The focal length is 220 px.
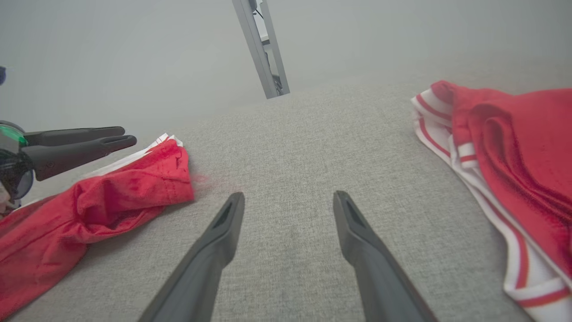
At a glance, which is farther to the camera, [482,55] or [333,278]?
[482,55]

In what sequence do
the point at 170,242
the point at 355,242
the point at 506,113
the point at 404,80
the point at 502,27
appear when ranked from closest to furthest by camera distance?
the point at 355,242 → the point at 506,113 → the point at 170,242 → the point at 404,80 → the point at 502,27

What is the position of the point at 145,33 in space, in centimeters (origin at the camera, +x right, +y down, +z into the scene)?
(-33.6, -35.1, 51.0)

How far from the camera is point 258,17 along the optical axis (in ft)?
1.67

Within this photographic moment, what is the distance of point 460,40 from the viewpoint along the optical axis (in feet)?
1.73

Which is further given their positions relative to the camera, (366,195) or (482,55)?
(482,55)

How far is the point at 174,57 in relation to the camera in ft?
1.79

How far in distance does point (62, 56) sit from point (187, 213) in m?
0.69

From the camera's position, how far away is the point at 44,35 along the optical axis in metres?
0.49

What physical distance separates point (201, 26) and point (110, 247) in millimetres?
541

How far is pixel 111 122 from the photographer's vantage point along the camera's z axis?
0.64 meters

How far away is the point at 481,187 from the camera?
0.395 ft

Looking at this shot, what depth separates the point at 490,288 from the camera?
93 mm

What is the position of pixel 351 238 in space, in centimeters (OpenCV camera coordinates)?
(2.3, 2.1, 7.9)

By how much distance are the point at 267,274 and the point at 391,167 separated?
4.33 inches

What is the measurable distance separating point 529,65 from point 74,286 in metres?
0.45

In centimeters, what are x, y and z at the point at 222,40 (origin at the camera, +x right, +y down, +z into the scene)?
(-15.6, -34.0, 53.0)

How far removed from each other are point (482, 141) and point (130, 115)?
78.1 centimetres

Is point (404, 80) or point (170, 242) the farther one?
point (404, 80)

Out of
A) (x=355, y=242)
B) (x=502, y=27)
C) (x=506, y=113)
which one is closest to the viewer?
(x=355, y=242)

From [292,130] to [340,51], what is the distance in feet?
1.47

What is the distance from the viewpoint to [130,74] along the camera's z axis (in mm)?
564

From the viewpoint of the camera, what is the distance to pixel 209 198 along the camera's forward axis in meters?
0.18
